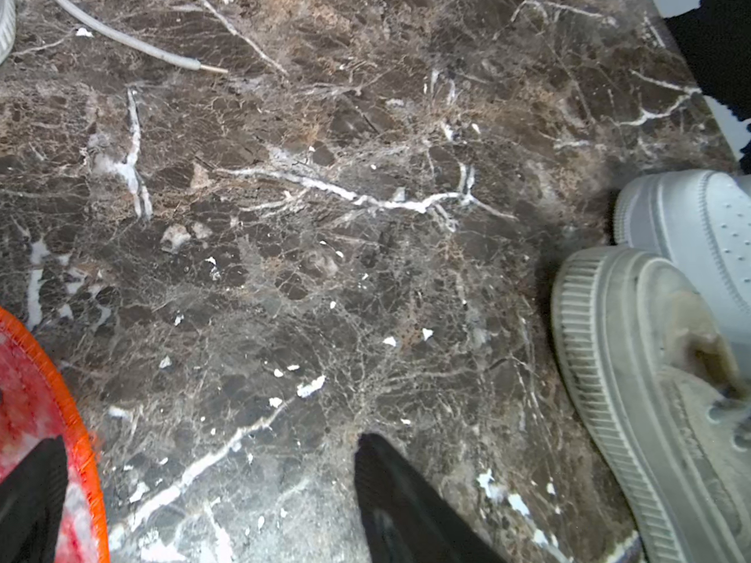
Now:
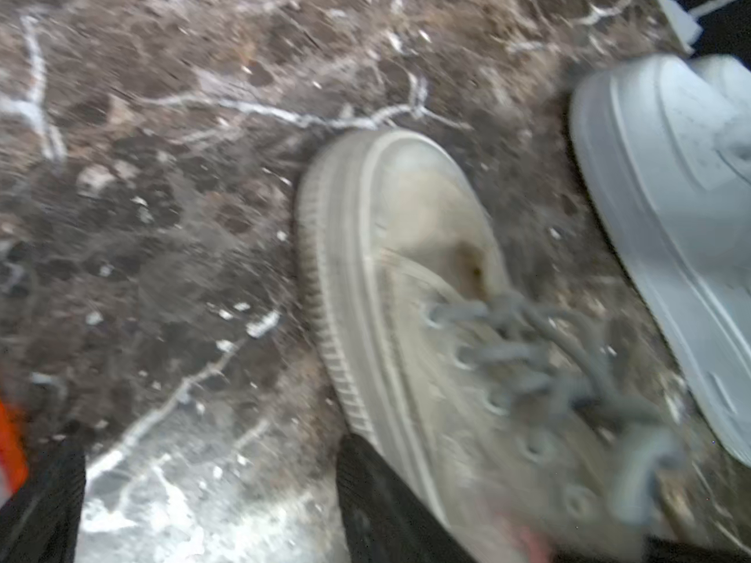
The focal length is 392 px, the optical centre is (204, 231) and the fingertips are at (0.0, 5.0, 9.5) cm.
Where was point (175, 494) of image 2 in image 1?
[222, 536]
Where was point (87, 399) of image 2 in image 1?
[153, 437]
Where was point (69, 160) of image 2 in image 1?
[155, 218]
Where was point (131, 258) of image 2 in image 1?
[200, 311]
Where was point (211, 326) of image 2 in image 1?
[265, 383]
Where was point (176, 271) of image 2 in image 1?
[238, 328]
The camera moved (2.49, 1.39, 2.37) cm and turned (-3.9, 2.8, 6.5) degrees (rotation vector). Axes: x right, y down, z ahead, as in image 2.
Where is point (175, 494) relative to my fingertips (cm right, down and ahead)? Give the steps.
Same point in image 1: (222, 536)
Lens distortion: small
Without the rotation = (222, 536) rotated by (3.9, -2.8, -6.5) degrees = (234, 492)
Parallax in x = 234 - 175 = 59 px
Pixels from centre = 234 - 204 = 30 px
Depth = (focal length × move right - pixels from centre × move ahead) / parallax = (392 × 2.49 - 30 × 2.37) / 59 = (976.08 - 71.1) / 59 = 904.98 / 59 = 15.3 cm
Right of the camera ≈ -1.1 cm
Down from the camera ≈ 9.6 cm
From the fingertips = (right, down, depth) - fingertips = (-1.1, 9.6, 15.3) - (0.0, 5.0, 9.5) = (-1.1, 4.6, 5.8) cm
Between the fingers? no
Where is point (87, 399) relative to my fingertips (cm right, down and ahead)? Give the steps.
Same point in image 1: (153, 437)
Lens distortion: small
Without the rotation = (153, 437) rotated by (3.9, -2.8, -6.5) degrees = (157, 411)
Parallax in x = 157 - 87 = 70 px
Pixels from centre = 157 - 204 = -47 px
Depth = (focal length × move right - pixels from centre × move ahead) / parallax = (392 × 2.49 - (-47) × 2.37) / 70 = (976.08 - (-111.39)) / 70 = 1087.47 / 70 = 15.5 cm
Right of the camera ≈ -4.7 cm
Down from the camera ≈ 6.3 cm
From the fingertips = (right, down, depth) - fingertips = (-4.7, 6.3, 15.5) - (0.0, 5.0, 9.5) = (-4.7, 1.3, 6.0) cm
Between the fingers? no
